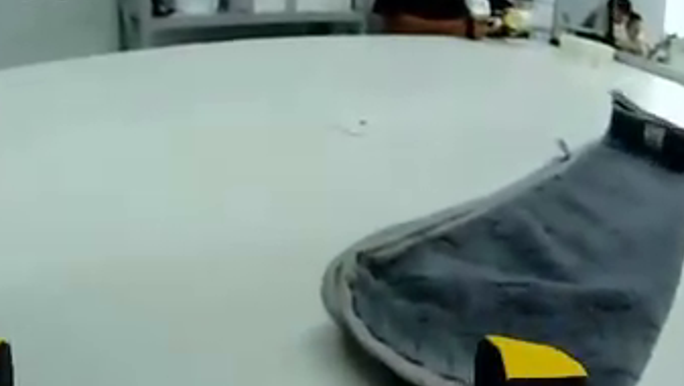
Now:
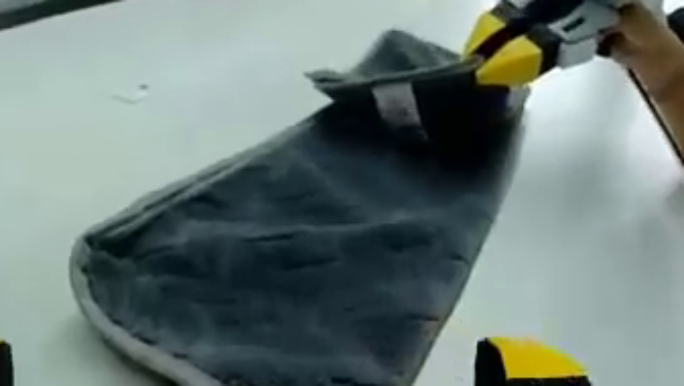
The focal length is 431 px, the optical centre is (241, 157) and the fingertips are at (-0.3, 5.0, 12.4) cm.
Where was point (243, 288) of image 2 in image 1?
[486, 326]
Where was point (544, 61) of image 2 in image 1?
out of view
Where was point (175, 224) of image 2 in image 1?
[424, 257]
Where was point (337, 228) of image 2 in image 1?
[561, 285]
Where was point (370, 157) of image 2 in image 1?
[585, 223]
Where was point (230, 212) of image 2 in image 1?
[469, 255]
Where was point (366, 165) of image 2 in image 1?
[581, 230]
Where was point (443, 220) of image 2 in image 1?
[641, 290]
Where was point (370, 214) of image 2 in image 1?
[583, 276]
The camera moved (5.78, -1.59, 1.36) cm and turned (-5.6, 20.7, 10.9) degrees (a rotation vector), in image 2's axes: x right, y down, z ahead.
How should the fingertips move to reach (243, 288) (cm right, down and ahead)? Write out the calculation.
In image 1: (486, 326)
Lens distortion: too large to triangulate
Estimated depth ~ 18.4 cm
Right of the camera ~ 0.1 cm
Down from the camera ~ 5.8 cm
From the fingertips = (right, down, depth) - fingertips = (0.1, 5.8, 18.4) - (-0.3, 5.0, 12.4) = (0.4, 0.8, 6.0) cm
Is that point where the fingertips would close? no
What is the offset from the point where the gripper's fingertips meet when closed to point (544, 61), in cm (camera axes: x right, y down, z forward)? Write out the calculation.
In image 1: out of view, so can't triangulate
Estimated depth ~ 22.4 cm
Right of the camera ~ 19.7 cm
Down from the camera ~ -6.2 cm
From the fingertips = (right, down, depth) - fingertips = (19.7, -6.2, 22.4) - (-0.3, 5.0, 12.4) = (20.0, -11.2, 10.0) cm
Is that point where the fingertips would close? no
